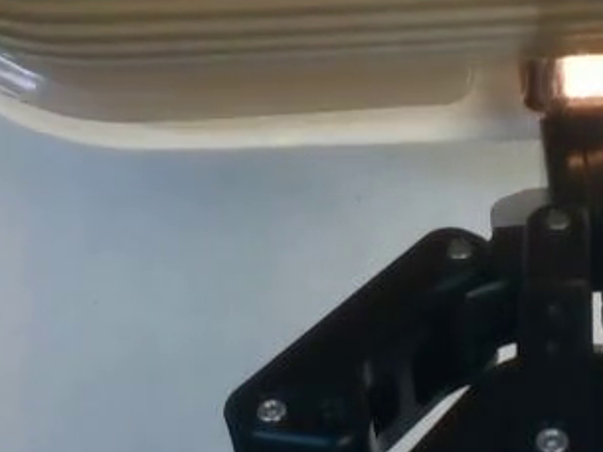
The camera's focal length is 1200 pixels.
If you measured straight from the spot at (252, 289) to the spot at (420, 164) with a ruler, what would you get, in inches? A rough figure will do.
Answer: 3
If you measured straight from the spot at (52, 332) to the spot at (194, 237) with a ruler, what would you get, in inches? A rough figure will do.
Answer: 3
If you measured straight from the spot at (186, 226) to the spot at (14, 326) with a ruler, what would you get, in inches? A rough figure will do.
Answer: 3
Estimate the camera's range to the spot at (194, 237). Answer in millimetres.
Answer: 459
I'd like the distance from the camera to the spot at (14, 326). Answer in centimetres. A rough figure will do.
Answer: 48
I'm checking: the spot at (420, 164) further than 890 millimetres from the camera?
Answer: no
